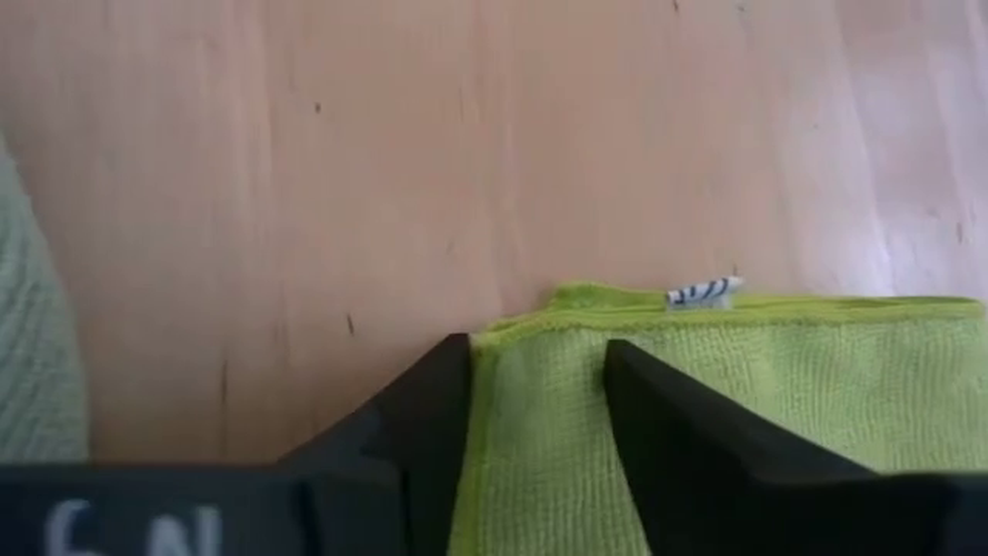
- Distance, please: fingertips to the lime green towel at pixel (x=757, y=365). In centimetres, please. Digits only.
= 5.5
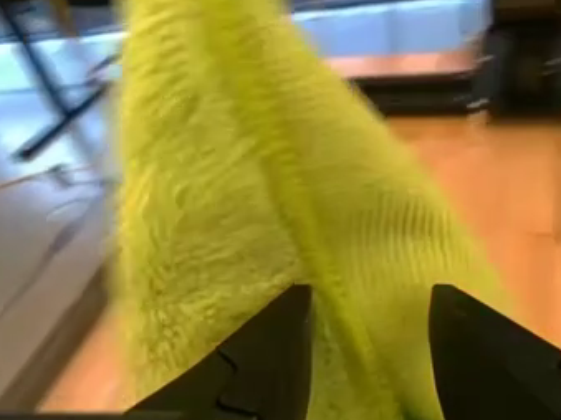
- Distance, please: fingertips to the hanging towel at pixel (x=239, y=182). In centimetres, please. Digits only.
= 3.8
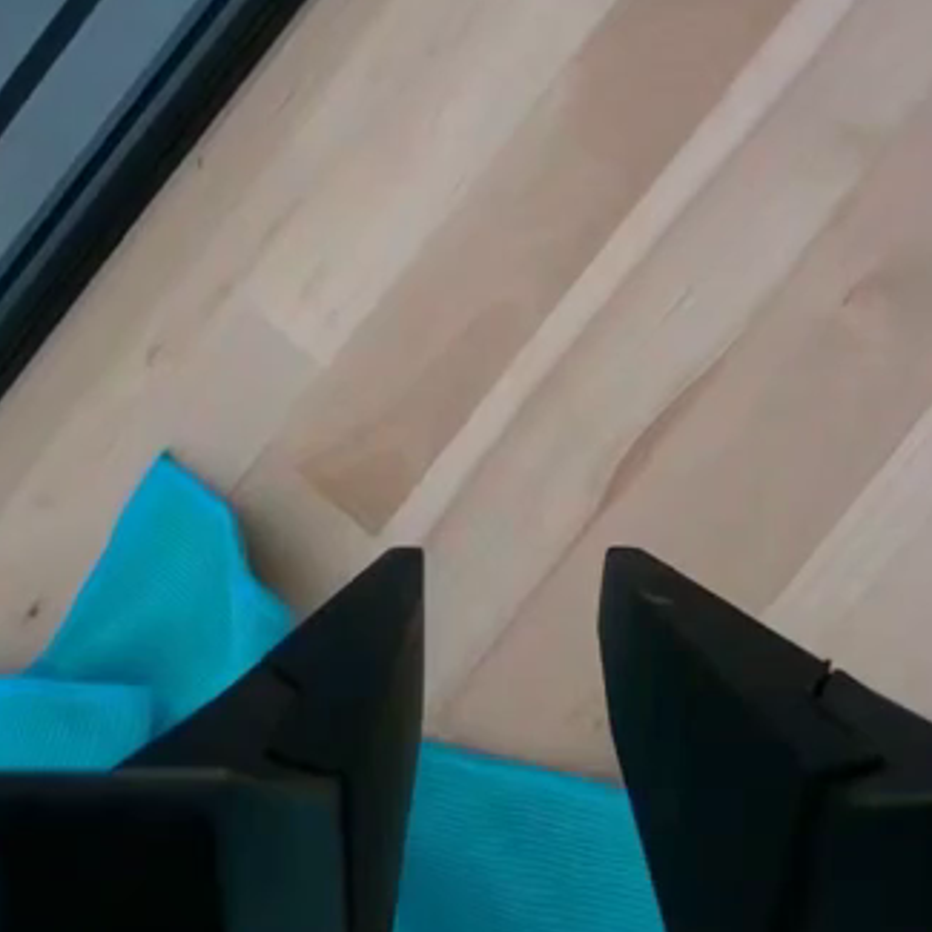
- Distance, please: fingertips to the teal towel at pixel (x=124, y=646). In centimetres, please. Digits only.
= 20.0
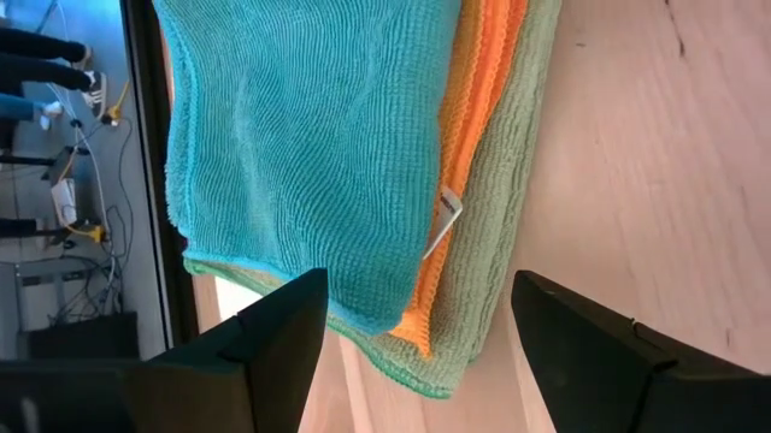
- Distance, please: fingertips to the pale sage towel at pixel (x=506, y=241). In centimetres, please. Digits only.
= 5.2
